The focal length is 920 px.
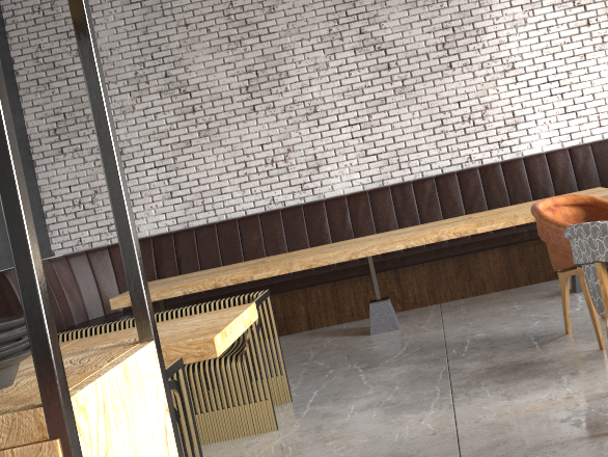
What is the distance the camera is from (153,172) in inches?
380

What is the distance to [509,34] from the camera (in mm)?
9092

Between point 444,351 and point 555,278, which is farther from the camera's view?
point 555,278

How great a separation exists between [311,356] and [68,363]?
5.13 m

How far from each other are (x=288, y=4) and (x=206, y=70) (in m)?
1.08

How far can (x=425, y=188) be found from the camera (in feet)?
29.0

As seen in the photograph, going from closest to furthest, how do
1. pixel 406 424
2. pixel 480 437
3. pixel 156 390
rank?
pixel 156 390, pixel 480 437, pixel 406 424

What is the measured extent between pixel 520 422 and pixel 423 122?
17.2 ft

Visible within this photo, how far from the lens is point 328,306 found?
8537 mm

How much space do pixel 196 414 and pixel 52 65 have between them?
18.1 feet

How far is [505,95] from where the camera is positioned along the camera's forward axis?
914cm

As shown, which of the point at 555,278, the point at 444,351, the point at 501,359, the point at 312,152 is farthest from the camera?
the point at 312,152

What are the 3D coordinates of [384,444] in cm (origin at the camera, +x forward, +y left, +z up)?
(461, -40, -106)

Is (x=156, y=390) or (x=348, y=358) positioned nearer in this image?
(x=156, y=390)

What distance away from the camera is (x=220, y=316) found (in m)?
4.84

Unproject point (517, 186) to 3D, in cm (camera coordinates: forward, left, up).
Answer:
(869, -204, 40)

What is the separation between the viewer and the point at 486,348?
6166 millimetres

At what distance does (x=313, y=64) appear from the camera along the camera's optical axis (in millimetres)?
9367

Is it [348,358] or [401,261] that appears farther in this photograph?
[401,261]

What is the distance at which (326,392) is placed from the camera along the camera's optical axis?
19.7 ft

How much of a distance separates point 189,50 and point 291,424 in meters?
5.19

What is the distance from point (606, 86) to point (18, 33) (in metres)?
6.10

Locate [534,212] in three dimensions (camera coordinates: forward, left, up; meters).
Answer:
(5.70, -1.45, 0.10)
